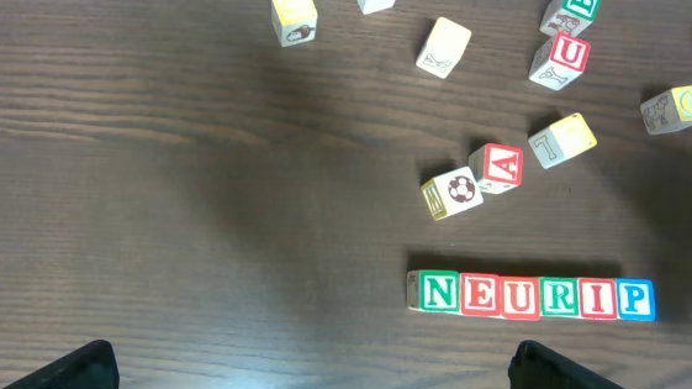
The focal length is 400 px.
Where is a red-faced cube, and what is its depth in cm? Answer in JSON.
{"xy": [497, 159], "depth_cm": 30.5}
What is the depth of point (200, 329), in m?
0.30
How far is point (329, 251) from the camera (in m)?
0.32
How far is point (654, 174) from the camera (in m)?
0.35
